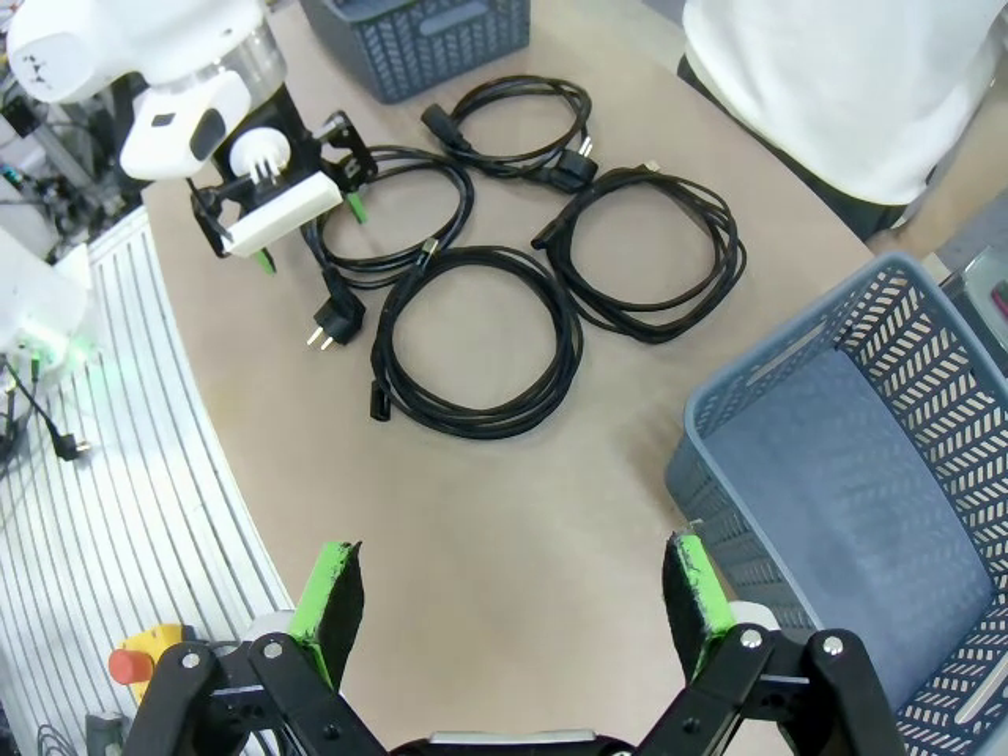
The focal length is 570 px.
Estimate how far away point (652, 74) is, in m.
0.572
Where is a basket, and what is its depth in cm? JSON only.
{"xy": [838, 465], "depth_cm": 39.5}
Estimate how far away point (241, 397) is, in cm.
46.3
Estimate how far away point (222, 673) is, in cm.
8.6
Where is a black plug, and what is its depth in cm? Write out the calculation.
Pixel: (340, 315)
Endpoints: (321, 306), (363, 315)
Size in pixels = √((363 − 321)² + (315 − 306)²) = 43 px
Actual size ≈ 3.6 cm
Distance from the camera = focal length × actual size ÷ size in pixels = 570 × 3.6 ÷ 43 = 47.7 cm
